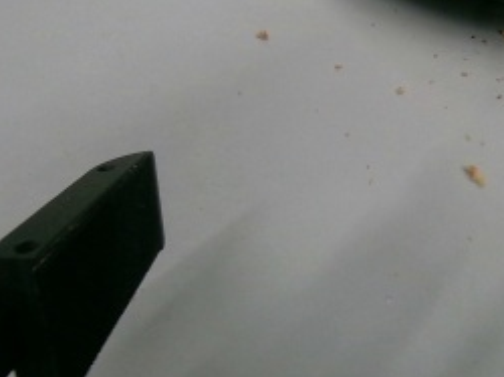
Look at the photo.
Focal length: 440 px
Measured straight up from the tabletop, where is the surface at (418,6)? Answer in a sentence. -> The surface at (418,6) is 0.0 cm above the tabletop.
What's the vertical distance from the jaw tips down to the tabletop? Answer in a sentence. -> The fingertips are 2.0 cm off the tabletop.
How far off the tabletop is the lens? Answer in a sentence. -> The lens's height over the tabletop is 11.8 cm.
